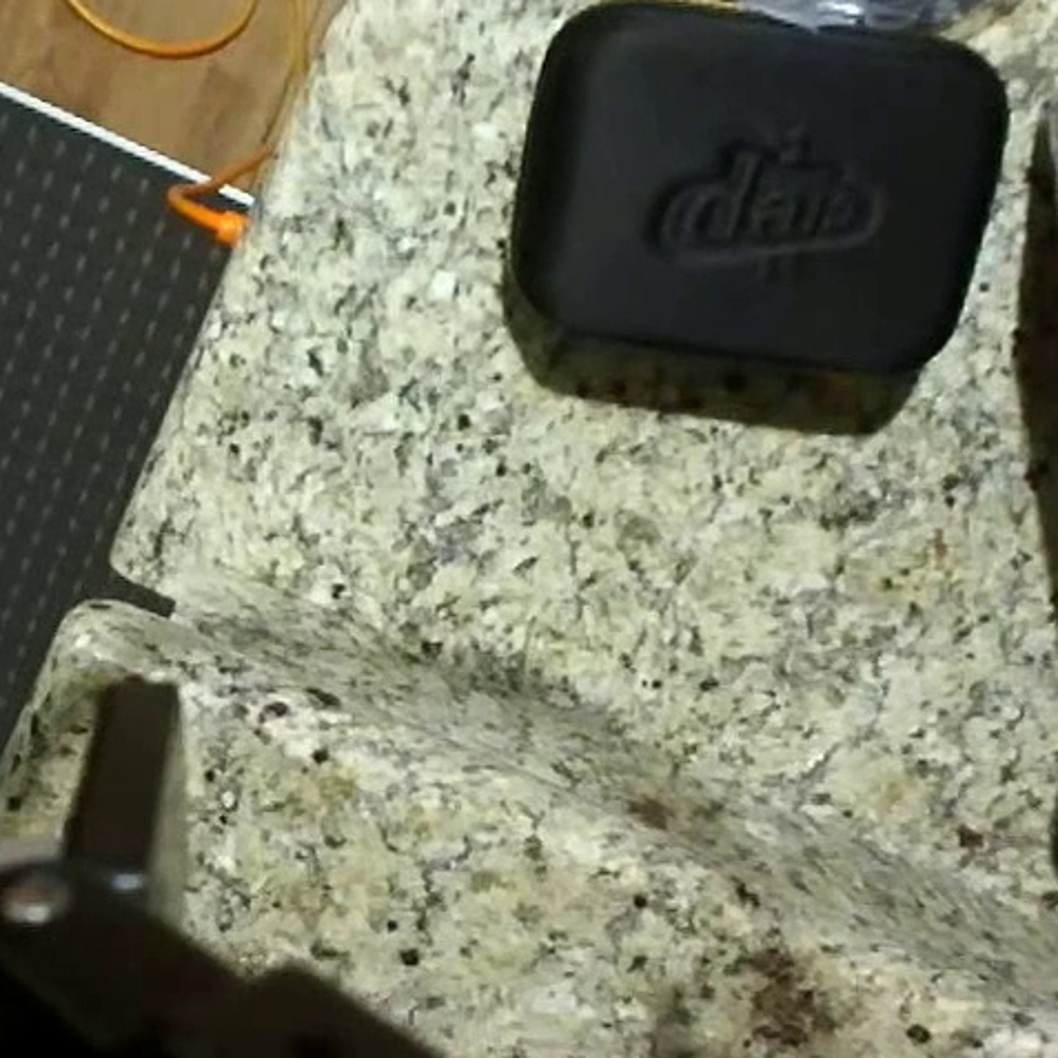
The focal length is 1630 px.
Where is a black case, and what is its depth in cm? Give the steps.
Position in the image: (757, 178)
Edges: (523, 158), (985, 218)
Apparent span = sqrt((985 - 523)^2 + (218 - 158)^2) = 466 px
Real span ≈ 13.3 cm
Distance = focal length * real span / apparent span = 1630 * 13.3 / 466 = 46.5 cm
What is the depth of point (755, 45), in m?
0.454
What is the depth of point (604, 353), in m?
0.543
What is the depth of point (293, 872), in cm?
48.5
